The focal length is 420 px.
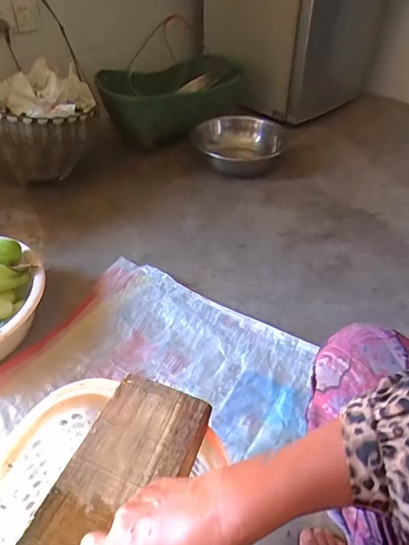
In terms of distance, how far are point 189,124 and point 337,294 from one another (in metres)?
0.794

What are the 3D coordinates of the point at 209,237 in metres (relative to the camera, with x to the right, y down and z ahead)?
(0.014, -0.106, 1.262)

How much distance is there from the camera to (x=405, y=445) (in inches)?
11.53

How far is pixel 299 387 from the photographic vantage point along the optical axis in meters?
0.864

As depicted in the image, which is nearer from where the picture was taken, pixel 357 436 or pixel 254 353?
pixel 357 436

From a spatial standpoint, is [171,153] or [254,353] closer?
[254,353]

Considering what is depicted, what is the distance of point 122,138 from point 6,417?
1.023m

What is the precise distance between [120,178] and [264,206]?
486 mm

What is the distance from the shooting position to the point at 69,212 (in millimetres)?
1387

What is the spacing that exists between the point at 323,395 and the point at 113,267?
0.816m

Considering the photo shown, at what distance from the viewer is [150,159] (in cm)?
143.6

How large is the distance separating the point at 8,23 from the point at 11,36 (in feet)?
0.119

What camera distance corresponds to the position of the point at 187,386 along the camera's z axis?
32.77 inches

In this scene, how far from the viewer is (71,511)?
44.9cm

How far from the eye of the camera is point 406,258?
1.171 meters

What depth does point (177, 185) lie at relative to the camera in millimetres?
1443

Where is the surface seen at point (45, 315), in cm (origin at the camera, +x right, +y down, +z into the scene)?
(-36.7, 9.9, 96.2)

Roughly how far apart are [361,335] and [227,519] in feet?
0.748

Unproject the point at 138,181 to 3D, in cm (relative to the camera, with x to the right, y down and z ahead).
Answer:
(-22.3, -30.9, 141.9)

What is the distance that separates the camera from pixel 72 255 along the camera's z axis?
1191 mm

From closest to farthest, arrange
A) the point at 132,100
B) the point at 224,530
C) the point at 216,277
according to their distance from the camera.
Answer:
the point at 224,530
the point at 216,277
the point at 132,100

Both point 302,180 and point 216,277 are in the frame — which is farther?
point 302,180

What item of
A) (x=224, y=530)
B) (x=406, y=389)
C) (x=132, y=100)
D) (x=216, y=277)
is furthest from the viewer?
(x=132, y=100)
